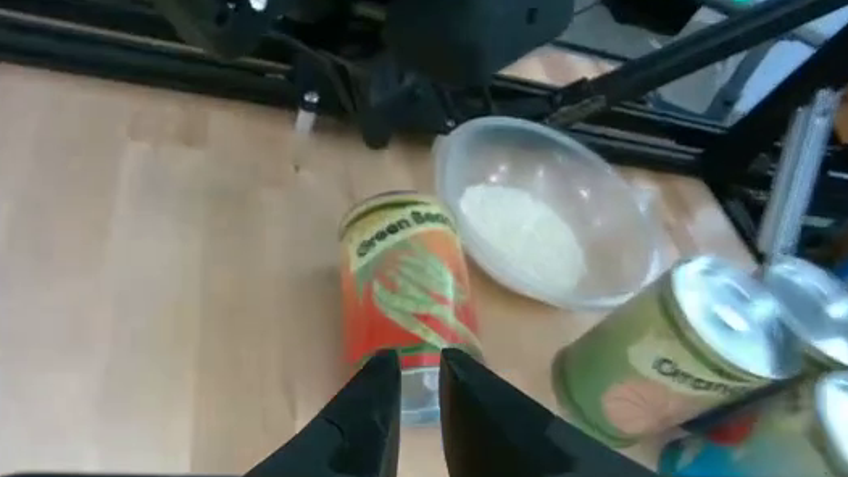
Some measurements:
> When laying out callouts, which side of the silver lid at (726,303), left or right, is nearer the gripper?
Left
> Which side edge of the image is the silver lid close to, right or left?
Right
